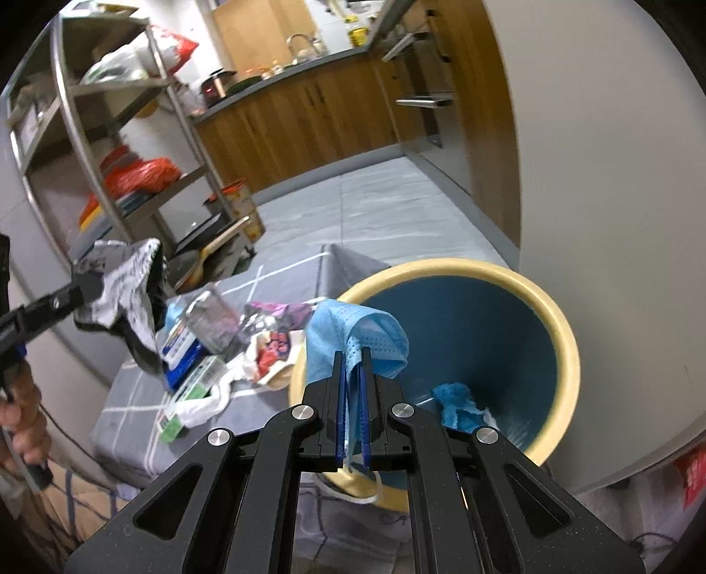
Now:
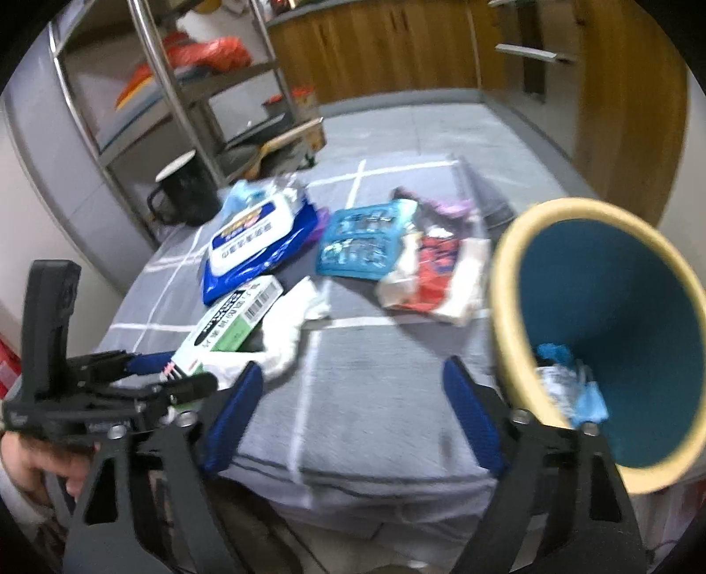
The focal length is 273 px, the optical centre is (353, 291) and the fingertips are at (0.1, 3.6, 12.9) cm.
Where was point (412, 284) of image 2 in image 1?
[254, 366]
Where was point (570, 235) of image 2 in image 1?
[412, 293]
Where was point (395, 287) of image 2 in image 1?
[249, 369]
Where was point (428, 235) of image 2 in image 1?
[273, 331]
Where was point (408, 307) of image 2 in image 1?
[257, 381]
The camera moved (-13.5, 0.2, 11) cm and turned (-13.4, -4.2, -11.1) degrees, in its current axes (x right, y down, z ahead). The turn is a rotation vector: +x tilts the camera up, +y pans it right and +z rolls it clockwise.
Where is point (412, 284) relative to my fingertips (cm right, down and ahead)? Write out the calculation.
Same point in image 1: (254, 366)
Lens distortion: too large to triangulate
Depth by eye ≈ 18.3 cm
Right of the camera = (x - centre x) × depth / focal length = (412 - 353) × 18.3 / 273 = 4.0 cm
Down from the camera = (y - centre y) × depth / focal length = (284 - 291) × 18.3 / 273 = -0.5 cm
From the fingertips = (right, down, depth) - fingertips = (4.0, -0.5, 18.3) - (0.1, 3.6, 12.9) = (3.9, -4.1, 5.4) cm
Would closing now pinch that exact spot? no
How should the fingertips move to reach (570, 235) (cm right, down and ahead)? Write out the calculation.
Same point in image 1: (412, 293)
Lens distortion: too large to triangulate
Depth by eye ≈ 19.9 cm
Right of the camera ≈ 21.2 cm
Down from the camera ≈ -5.5 cm
From the fingertips = (right, down, depth) - fingertips = (21.2, -5.5, 19.9) - (0.1, 3.6, 12.9) = (21.1, -9.1, 7.0) cm
Would closing now pinch that exact spot? no
